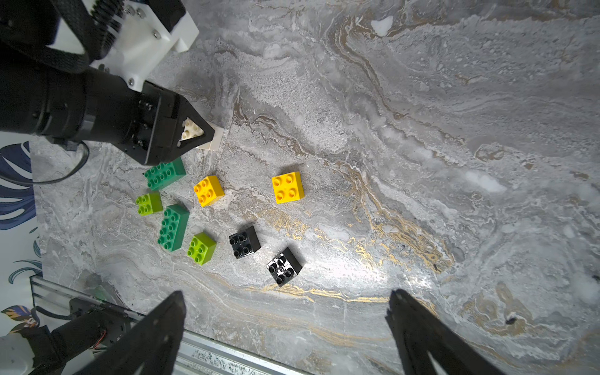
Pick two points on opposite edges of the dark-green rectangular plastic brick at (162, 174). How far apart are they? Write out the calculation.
True span ~ 6.6 cm
Edge pixels: (147, 182), (183, 165)
Span in the image = sqrt((183 - 147)**2 + (182 - 165)**2) = 40 px
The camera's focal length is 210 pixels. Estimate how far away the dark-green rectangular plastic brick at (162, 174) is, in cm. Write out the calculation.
Distance = focal length * true span / span in the image = 210 * 6.6 / 40 = 34.6 cm
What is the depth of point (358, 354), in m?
0.257
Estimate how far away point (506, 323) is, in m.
0.202
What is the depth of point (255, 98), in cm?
28.6
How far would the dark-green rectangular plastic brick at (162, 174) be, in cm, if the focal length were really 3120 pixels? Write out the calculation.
Distance = focal length * true span / span in the image = 3120 * 6.6 / 40 = 514.8 cm
